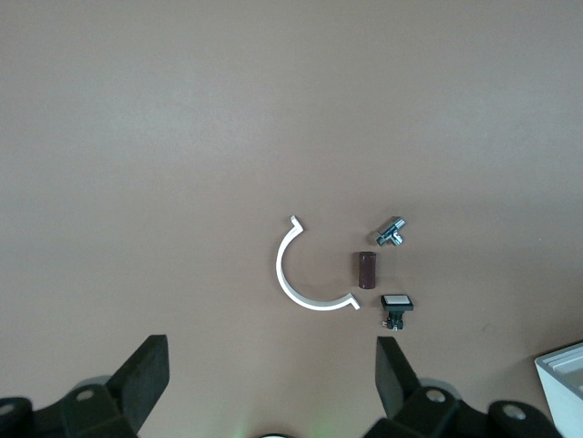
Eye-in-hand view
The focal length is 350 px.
Query: Could you estimate how far the surface at <169, 405> is from the camera? (Unit: millimeters)
Result: 688 millimetres
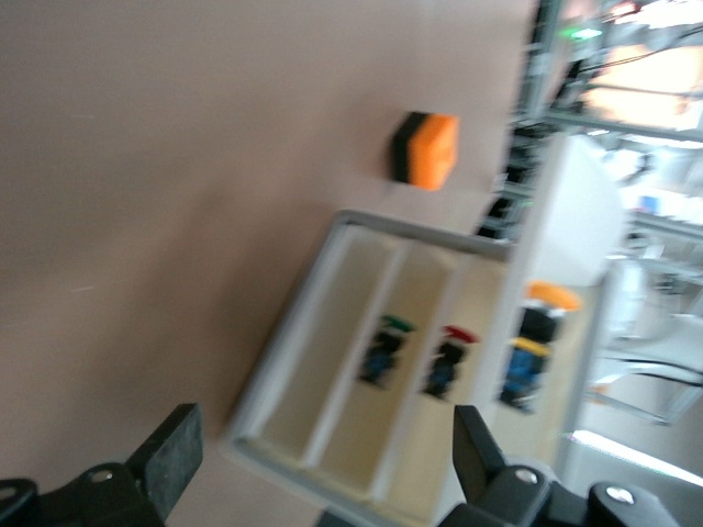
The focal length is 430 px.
Query: Could you estimate how far the surface at <383, 101> is from the camera? (Unit: millimeters)
Result: 517 millimetres
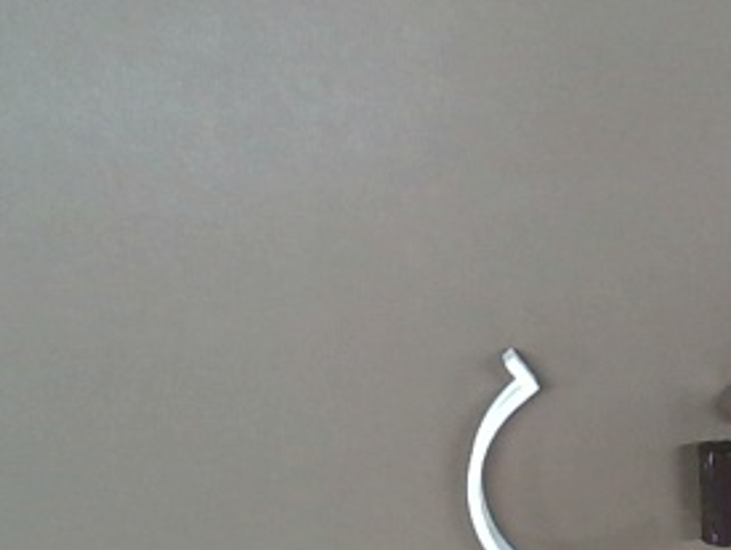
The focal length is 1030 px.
Query: Could you estimate how far the surface at <110, 543> is from the camera? (Unit: millimeters)
Result: 696 millimetres
